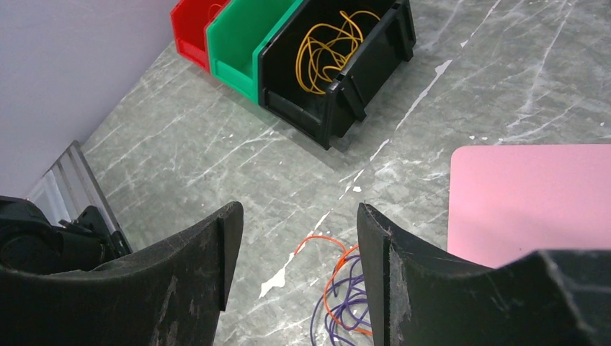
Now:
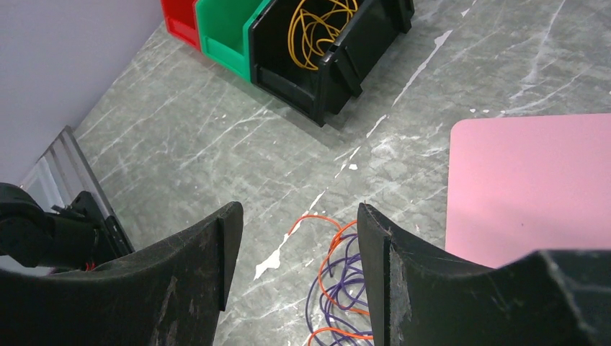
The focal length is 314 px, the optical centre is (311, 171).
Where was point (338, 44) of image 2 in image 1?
[344, 73]
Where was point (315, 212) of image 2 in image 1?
[319, 232]
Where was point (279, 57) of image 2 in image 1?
[286, 81]
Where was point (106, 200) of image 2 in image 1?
[112, 215]
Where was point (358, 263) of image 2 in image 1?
[361, 283]
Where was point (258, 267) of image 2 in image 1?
[263, 285]
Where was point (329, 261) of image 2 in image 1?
[334, 281]
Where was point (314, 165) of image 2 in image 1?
[319, 186]
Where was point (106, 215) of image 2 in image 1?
[112, 230]
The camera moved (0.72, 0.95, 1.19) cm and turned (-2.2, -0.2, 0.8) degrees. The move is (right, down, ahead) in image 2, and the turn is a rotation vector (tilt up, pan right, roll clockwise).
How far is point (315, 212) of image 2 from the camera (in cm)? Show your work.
Match in image 1: (319, 232)
Lens distortion: small
Corrected for the turn = (319, 232) rotated by (2.2, 0.2, -0.8) degrees = (321, 219)
Parallax in y = 219 - 212 = 7 px, too small to triangulate
Depth: about 31.7 cm
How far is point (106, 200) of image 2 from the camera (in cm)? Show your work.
Match in image 1: (112, 215)
Lens distortion: small
Corrected for the turn = (112, 215) rotated by (2.2, 0.2, -0.8) degrees = (115, 205)
Parallax in x = 115 - 106 = 9 px, too small to triangulate
Depth: about 47.1 cm
